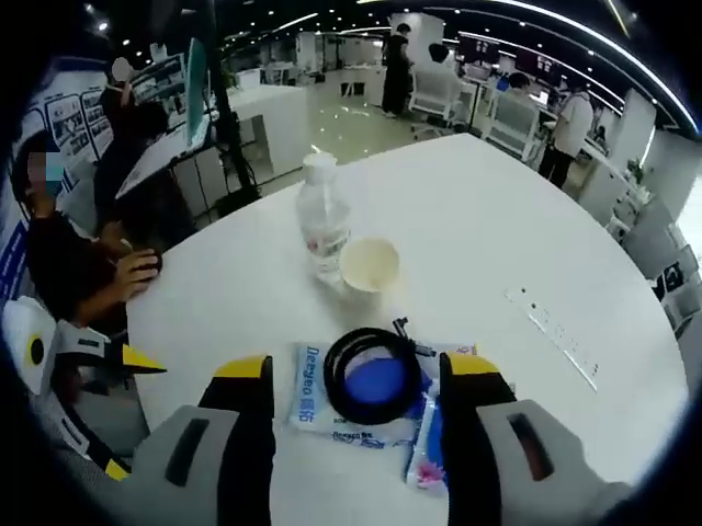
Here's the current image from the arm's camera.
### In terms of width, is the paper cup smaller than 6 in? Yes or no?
yes

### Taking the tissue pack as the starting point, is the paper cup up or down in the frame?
up

